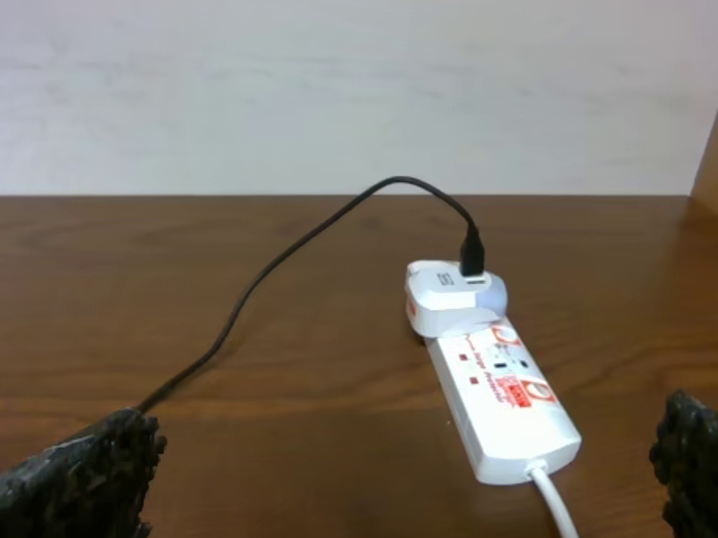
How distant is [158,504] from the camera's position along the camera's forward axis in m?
0.271

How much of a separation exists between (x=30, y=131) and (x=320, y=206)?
0.315m

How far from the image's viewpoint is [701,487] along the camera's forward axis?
0.251 ft

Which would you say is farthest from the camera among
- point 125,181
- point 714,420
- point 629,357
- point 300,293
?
point 125,181

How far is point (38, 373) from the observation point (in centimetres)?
35.4

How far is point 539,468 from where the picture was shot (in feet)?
0.902

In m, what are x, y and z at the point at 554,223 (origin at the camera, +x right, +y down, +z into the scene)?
(0.233, -0.054, 0.587)

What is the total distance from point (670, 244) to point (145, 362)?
54.7 centimetres

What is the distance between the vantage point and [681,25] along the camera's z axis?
568 millimetres

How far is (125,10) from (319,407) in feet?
1.428

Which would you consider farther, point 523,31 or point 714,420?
point 523,31

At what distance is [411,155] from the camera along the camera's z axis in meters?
0.612

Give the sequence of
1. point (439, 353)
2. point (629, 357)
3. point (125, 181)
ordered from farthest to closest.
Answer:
point (125, 181)
point (629, 357)
point (439, 353)

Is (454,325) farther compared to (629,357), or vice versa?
(629,357)

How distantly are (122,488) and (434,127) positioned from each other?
22.33 inches

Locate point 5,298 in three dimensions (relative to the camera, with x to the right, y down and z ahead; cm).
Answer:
(-28.6, 2.4, 42.6)

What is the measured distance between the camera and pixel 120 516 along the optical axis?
8.6 centimetres

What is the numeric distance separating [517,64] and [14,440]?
57.5 centimetres

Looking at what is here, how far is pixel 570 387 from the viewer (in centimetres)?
35.1

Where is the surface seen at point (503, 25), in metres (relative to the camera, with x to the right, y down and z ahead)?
(0.160, -0.270, 0.548)

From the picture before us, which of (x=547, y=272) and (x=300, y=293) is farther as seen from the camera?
(x=547, y=272)

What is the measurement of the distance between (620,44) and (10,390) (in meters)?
0.675

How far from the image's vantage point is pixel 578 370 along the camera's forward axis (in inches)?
14.48
